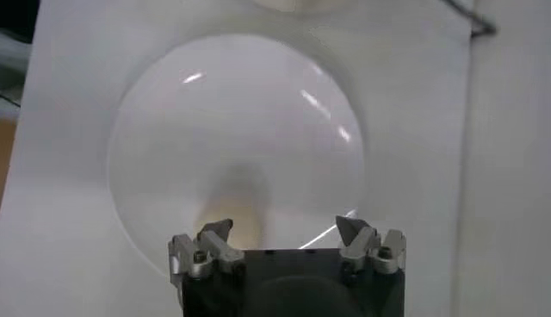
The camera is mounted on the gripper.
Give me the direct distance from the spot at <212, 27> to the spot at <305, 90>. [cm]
Around 15.1cm.
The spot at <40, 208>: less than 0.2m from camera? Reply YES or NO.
NO.
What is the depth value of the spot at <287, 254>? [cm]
Estimated at 16.3cm.
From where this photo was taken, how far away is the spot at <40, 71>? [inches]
Roughly 13.6in.
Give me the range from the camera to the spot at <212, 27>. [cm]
About 37.9cm from the camera.
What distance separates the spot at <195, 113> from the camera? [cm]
Looks like 36.2cm.
